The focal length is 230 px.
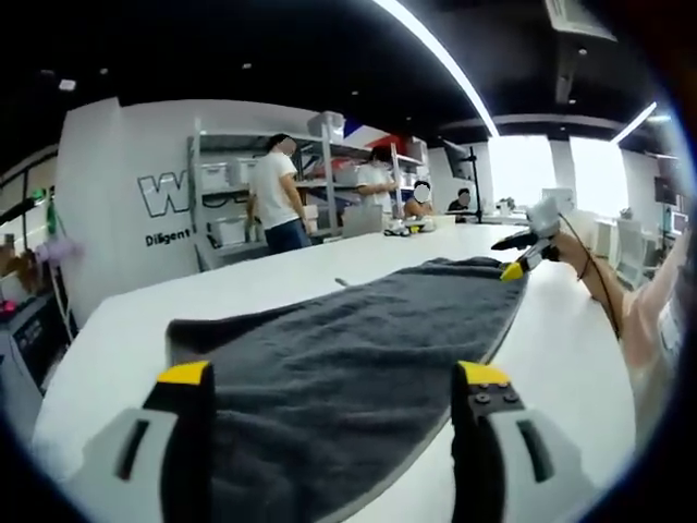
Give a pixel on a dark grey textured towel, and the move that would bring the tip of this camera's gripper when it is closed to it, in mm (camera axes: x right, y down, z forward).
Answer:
(349, 349), offset (12, 59, 145)

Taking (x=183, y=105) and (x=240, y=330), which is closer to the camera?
(x=240, y=330)

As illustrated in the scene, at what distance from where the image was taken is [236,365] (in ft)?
0.791

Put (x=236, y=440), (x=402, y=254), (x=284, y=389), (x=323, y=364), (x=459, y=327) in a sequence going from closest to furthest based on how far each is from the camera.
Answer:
1. (x=236, y=440)
2. (x=284, y=389)
3. (x=323, y=364)
4. (x=459, y=327)
5. (x=402, y=254)

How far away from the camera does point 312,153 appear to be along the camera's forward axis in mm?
3028

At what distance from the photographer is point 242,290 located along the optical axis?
555 millimetres

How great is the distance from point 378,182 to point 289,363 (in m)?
2.574

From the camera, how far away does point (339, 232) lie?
2874mm

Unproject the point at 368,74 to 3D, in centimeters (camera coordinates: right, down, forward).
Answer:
(37.6, -257.7, 236.4)

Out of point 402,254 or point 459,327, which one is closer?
point 459,327

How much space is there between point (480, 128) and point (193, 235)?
6032 millimetres

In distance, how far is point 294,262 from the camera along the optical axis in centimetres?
83.6

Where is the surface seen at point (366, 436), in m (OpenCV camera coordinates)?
(0.020, 0.140, 0.143)

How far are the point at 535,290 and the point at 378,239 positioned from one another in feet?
2.860

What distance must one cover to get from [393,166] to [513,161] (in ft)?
10.762

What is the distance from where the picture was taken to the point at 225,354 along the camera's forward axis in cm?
26.3

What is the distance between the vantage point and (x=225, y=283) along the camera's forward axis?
2.059 ft

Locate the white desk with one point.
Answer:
(131, 327)

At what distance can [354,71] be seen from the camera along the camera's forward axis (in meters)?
2.258
